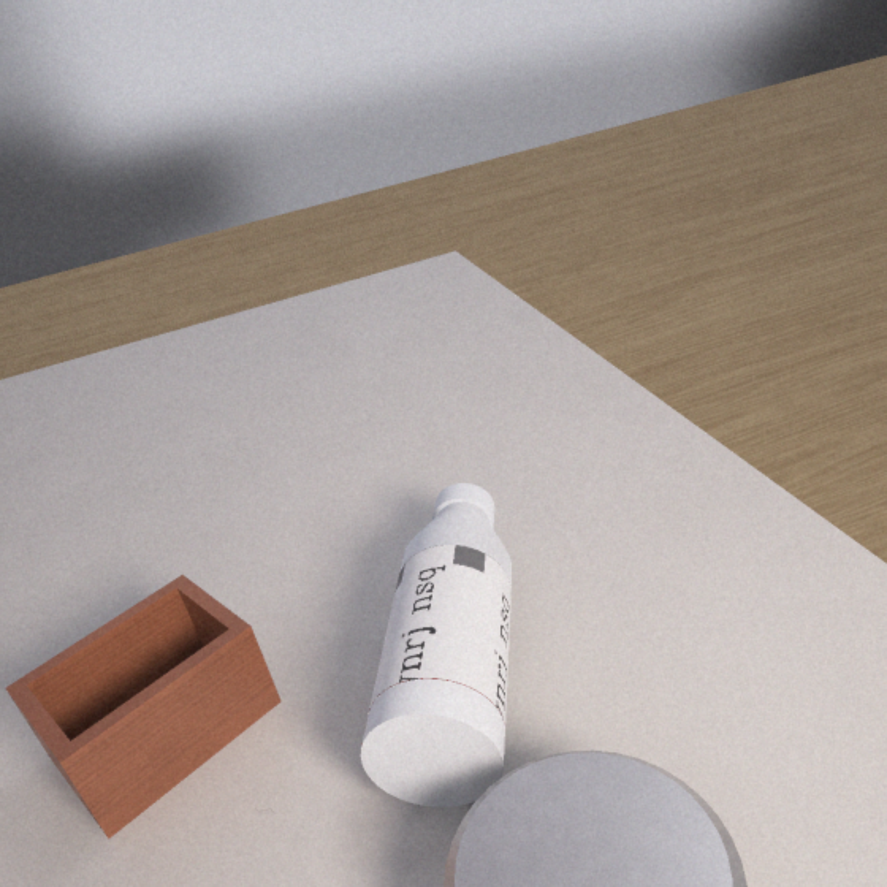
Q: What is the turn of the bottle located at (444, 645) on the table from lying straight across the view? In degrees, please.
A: 84
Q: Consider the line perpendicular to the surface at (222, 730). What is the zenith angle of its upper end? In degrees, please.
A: 90
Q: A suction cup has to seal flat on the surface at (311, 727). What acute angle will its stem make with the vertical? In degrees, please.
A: 0
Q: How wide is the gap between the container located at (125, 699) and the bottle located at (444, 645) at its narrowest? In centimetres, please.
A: 5.2
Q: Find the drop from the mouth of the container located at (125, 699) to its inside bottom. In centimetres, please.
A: 3.8
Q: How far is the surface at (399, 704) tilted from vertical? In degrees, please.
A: 73
